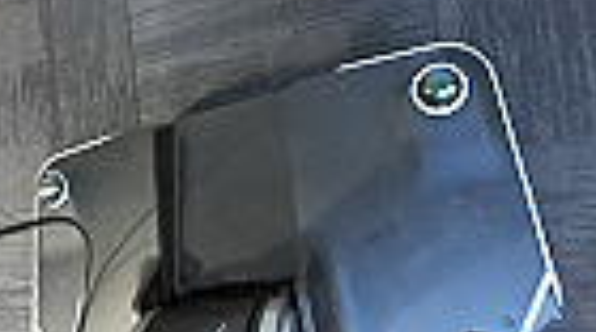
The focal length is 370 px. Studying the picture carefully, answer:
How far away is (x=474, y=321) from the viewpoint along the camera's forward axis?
369mm

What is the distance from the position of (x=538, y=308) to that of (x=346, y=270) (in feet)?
0.594

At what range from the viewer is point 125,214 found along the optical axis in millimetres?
511

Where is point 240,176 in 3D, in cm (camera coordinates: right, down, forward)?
(-7.9, 1.5, 50.7)

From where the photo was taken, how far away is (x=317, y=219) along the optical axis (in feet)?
1.413

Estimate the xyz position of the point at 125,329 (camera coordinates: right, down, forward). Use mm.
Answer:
(-228, 217, 476)

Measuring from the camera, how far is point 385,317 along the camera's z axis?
0.392 metres

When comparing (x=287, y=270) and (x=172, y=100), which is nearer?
(x=287, y=270)

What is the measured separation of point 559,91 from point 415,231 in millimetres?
418

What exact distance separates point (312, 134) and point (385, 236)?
144mm

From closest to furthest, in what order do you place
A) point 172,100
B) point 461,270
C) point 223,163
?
1. point 461,270
2. point 223,163
3. point 172,100

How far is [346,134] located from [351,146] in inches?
0.63

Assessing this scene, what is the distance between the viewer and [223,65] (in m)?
0.791

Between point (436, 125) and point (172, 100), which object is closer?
point (436, 125)

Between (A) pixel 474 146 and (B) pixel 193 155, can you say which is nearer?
(A) pixel 474 146

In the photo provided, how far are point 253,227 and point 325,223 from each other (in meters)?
0.107

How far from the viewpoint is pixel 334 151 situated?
17.21 inches

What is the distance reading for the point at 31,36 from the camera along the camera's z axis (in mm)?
908

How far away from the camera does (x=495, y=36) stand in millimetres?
646

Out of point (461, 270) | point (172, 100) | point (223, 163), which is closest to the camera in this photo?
point (461, 270)

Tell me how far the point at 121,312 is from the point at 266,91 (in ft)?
1.584

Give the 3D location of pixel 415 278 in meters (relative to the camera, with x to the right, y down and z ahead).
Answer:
(0.121, 0.117, 0.390)

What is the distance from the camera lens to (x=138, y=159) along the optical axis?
52.2 centimetres
